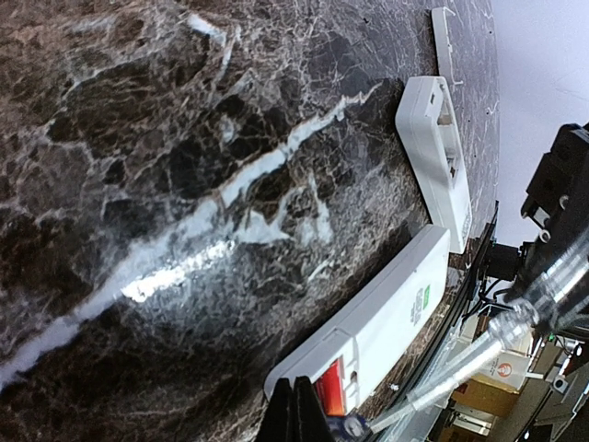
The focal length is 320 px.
Q: How far back from the orange-red battery at 329,387 is pixel 438,256 along the optical axis?
A: 53 mm
Q: depth of pixel 259,253
A: 89 mm
Q: Which one is more distant from the lens: pixel 296,340 or pixel 418,226?
A: pixel 418,226
Q: Which of the two, pixel 347,329 or pixel 265,59, is further from the camera?
A: pixel 347,329
Q: From where this photo was taken, how far away is pixel 246,326?
A: 90 mm
Q: Tell me the distance between the orange-red battery at 329,387 and pixel 418,226.
A: 117 mm
